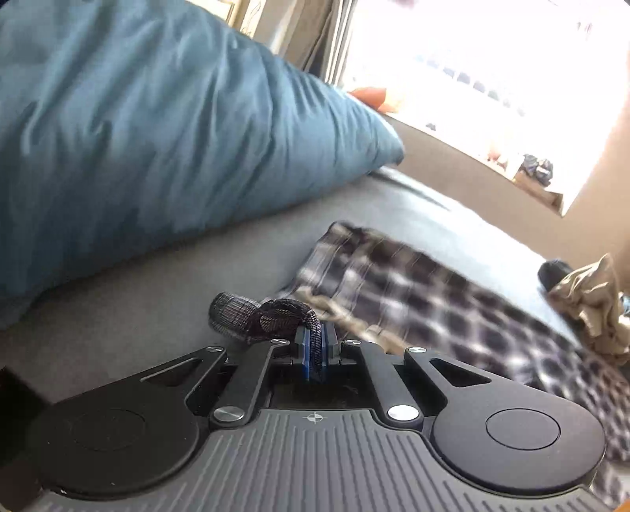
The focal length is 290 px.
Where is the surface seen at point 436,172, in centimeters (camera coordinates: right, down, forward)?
(57.8, -43.4, 128.4)

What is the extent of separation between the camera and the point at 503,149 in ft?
4.406

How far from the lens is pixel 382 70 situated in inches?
58.17

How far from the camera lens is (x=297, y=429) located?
2.31 inches

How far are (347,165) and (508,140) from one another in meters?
1.533

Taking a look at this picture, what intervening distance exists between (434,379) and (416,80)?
1.892 metres

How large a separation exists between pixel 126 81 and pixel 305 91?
0.325 m

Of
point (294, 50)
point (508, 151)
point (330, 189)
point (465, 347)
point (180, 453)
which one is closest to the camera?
point (180, 453)

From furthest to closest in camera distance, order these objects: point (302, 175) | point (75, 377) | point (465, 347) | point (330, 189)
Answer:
point (330, 189), point (302, 175), point (465, 347), point (75, 377)

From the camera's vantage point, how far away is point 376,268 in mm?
383

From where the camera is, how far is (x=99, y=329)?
20.0 cm

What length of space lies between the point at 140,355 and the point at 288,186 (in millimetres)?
286

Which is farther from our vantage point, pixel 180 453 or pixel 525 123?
pixel 525 123

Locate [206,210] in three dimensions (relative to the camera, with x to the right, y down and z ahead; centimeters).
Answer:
(-11.6, -5.6, 29.5)

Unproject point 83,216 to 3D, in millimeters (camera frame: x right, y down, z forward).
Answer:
(-182, -36, 175)

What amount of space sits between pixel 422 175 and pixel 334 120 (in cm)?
98.6

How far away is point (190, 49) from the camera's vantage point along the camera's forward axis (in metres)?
0.233

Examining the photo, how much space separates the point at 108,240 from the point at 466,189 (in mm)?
1417

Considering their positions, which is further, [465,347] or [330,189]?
[330,189]

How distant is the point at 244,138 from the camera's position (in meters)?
0.303

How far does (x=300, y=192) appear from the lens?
1.403 feet

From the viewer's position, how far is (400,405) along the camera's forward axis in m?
0.066

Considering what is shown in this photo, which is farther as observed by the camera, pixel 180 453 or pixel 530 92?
pixel 530 92
